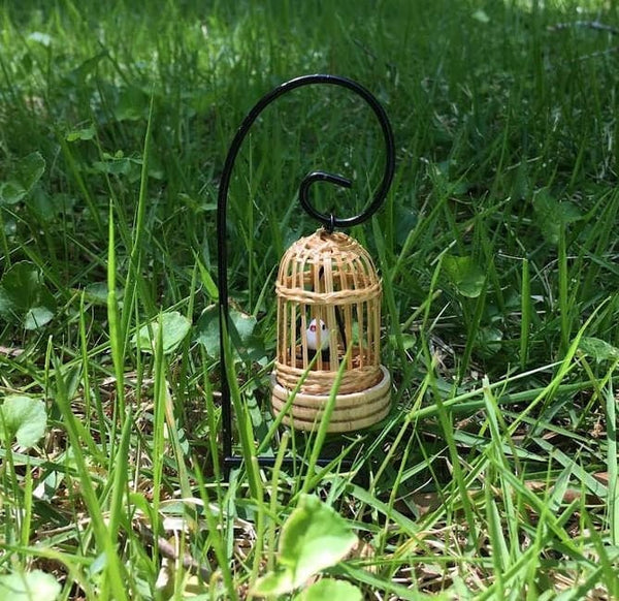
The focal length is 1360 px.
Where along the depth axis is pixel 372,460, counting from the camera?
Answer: 0.419 meters
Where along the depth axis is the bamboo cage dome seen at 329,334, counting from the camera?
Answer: 0.405 meters
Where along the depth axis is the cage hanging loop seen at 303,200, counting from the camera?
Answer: 0.409 meters
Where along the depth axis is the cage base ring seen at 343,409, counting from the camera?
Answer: 0.403 meters
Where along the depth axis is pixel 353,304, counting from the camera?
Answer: 0.413 meters
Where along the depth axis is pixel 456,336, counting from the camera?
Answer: 0.478 meters
